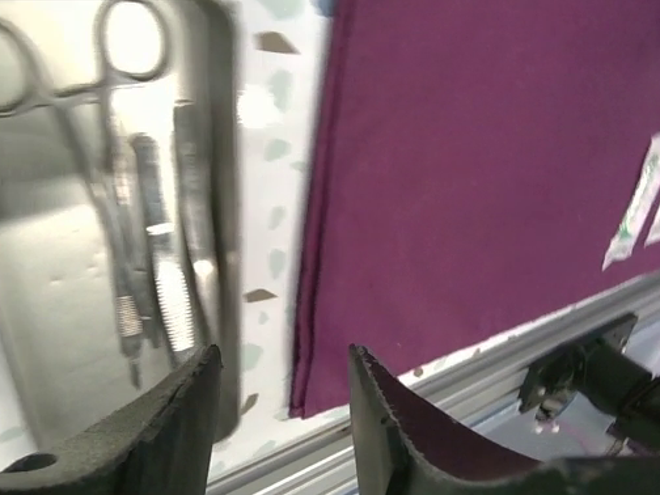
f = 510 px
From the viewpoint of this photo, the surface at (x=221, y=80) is 19 centimeters away.
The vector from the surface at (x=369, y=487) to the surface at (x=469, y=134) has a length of 23 centimeters.
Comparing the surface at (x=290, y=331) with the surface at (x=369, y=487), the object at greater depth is the surface at (x=290, y=331).
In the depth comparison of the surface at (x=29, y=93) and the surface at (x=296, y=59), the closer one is the surface at (x=29, y=93).
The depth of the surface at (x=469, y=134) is 29 centimeters.
